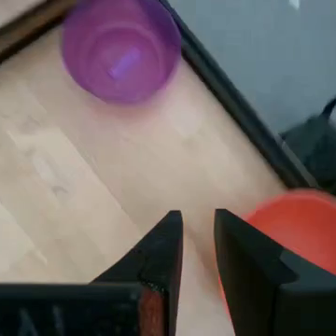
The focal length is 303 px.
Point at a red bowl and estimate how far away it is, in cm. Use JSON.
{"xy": [315, 244], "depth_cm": 31.1}
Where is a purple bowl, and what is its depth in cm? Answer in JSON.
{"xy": [122, 47], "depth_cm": 33.2}
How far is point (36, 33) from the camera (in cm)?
32.3
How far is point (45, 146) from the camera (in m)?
0.320
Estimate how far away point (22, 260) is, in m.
0.307
